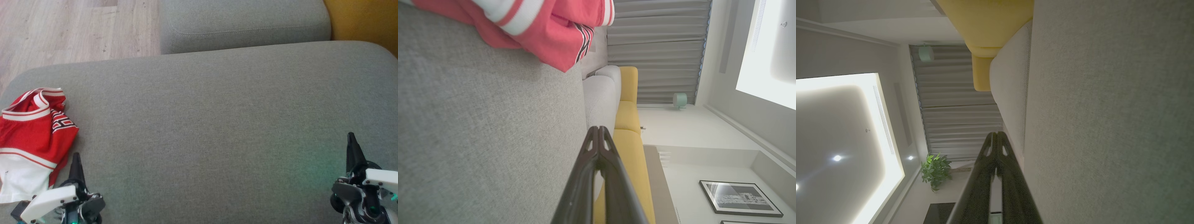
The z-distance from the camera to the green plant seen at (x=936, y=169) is 338 centimeters.
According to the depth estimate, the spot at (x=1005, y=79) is 80 centimeters from the camera.
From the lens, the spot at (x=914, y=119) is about 379 centimeters away.
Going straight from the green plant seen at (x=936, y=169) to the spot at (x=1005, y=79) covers 316 centimeters.
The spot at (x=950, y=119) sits 392 centimeters from the camera.
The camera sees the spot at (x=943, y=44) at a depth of 330 centimeters.
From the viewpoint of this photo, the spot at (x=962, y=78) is 362 centimeters away.
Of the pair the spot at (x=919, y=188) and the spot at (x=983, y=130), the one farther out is the spot at (x=983, y=130).
